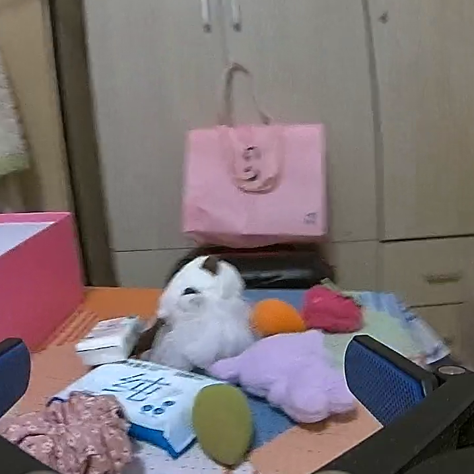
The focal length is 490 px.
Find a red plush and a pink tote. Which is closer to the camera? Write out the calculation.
Red plush: at (327, 310), depth ≈ 43.9 cm
Pink tote: at (254, 182), depth ≈ 106.4 cm
Depths: 43.9 < 106.4
Closer to the camera: red plush
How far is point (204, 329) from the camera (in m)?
0.394
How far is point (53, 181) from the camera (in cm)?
140.9
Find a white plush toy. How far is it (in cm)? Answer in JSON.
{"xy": [199, 328], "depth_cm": 39.5}
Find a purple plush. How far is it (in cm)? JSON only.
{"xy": [287, 370], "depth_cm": 33.9}
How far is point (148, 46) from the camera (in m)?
1.144
